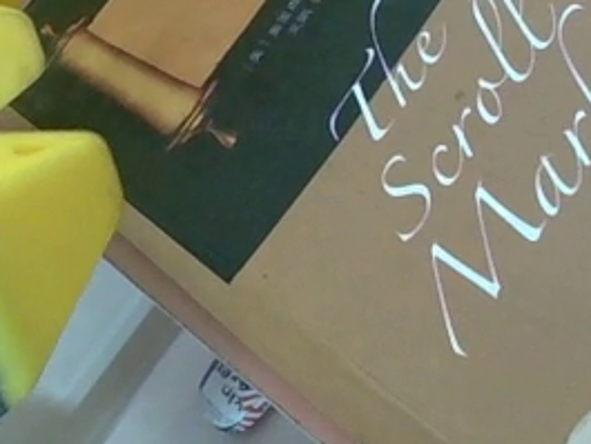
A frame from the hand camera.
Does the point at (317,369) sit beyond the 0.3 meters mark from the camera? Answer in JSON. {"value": false}
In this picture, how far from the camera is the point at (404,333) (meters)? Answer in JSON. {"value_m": 0.124}
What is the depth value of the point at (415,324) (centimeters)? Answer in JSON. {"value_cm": 12.4}
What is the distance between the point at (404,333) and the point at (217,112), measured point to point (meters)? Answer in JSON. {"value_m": 0.068}
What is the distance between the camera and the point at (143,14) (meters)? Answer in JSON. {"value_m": 0.207}
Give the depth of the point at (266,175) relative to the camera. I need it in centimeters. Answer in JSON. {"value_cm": 15.6}
